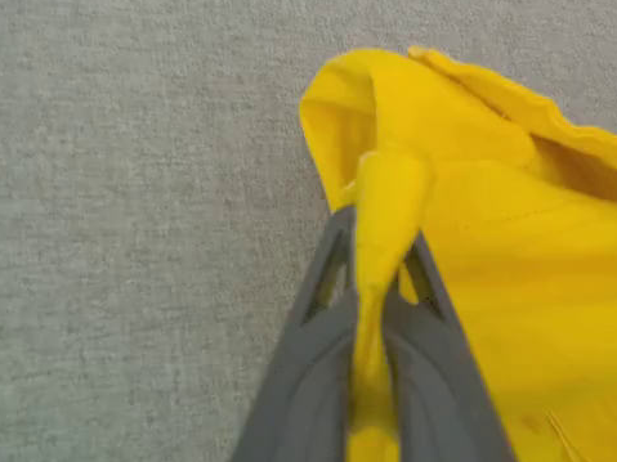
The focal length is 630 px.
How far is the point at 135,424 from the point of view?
0.510 feet

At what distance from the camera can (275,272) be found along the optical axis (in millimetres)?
175

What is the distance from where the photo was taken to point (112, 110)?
0.179 meters

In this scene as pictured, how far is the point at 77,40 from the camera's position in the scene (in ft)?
0.604

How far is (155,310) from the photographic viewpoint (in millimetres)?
164

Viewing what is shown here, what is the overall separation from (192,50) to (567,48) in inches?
6.14

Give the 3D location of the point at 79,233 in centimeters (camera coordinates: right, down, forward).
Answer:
(-5.5, 0.0, 16.4)

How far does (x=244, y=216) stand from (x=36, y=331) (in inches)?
2.16

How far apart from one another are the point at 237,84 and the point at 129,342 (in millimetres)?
80

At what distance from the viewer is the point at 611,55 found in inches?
10.13

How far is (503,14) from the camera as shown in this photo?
0.246 metres

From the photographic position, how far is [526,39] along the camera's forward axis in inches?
9.58

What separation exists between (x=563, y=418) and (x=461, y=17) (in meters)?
0.148

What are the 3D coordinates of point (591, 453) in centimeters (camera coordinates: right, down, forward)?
(8.0, 6.4, 18.2)

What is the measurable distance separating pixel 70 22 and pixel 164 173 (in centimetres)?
5.5

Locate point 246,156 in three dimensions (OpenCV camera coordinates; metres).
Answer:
(-0.018, -0.021, 0.185)

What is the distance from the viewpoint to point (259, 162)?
0.607 ft
